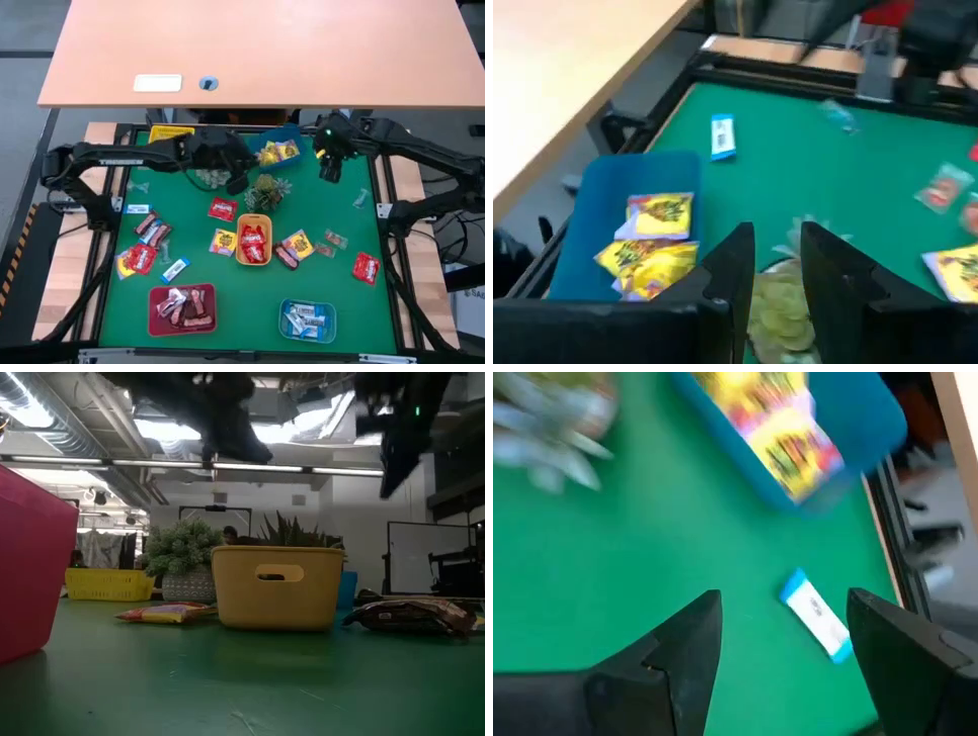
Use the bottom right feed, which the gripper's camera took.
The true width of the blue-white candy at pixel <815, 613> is 2.9 centimeters.
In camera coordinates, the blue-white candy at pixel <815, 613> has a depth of 30.8 centimeters.
